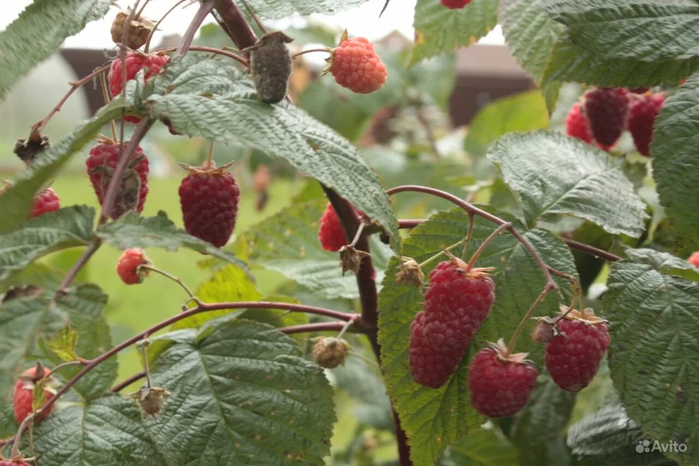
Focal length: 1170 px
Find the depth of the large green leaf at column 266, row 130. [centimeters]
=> 32.4
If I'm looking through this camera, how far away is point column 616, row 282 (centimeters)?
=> 38.3
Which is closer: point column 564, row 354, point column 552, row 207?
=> point column 564, row 354
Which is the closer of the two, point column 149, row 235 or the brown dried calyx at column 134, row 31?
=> point column 149, row 235
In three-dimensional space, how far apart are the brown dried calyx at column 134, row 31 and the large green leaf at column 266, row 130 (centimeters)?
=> 7.1
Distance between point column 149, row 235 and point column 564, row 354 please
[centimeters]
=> 13.6
